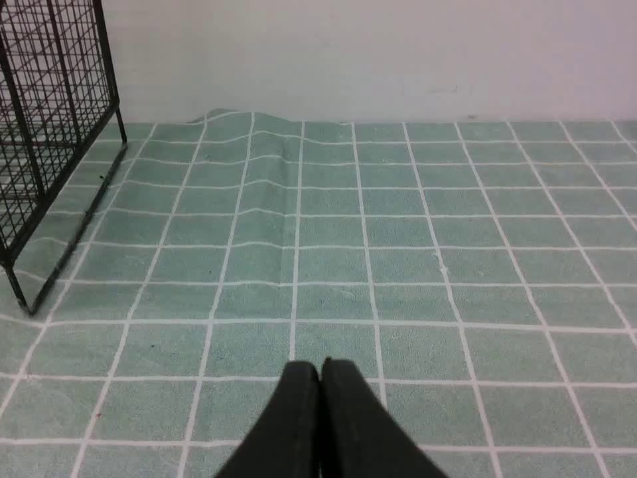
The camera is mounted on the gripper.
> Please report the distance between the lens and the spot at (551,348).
Depth: 0.367 m.
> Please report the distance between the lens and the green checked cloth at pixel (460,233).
Depth: 0.467 m.
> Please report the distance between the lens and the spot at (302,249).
Depth: 0.444 m.
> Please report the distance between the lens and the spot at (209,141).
Depth: 0.575 m.
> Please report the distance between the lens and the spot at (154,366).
Depth: 0.344 m.
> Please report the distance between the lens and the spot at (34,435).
Depth: 0.305 m.
